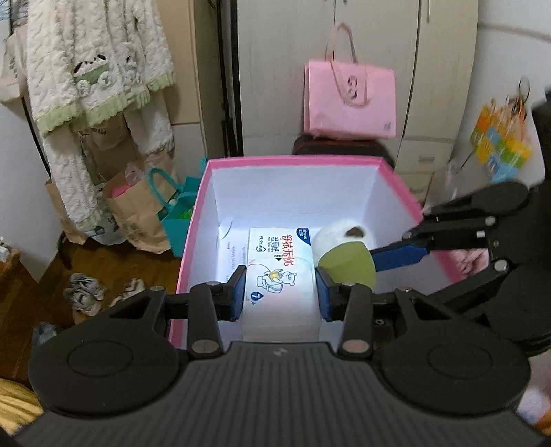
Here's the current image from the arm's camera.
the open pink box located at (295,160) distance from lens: 284 millimeters
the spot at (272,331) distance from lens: 118 millimeters
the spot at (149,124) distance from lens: 898 millimeters
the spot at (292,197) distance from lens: 312 millimeters
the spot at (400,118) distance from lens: 956 millimeters
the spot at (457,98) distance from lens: 890 millimeters
